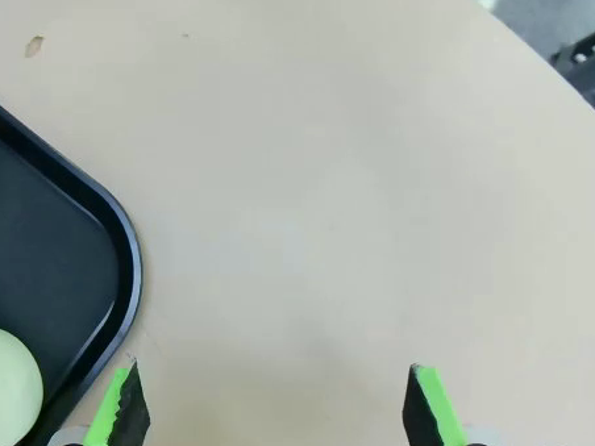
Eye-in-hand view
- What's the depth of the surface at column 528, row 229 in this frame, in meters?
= 0.294
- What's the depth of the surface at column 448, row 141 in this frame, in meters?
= 0.294
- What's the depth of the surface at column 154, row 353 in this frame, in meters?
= 0.233
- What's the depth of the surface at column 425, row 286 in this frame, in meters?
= 0.271
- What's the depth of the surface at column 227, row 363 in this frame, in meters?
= 0.239
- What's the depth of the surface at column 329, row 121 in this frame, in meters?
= 0.280
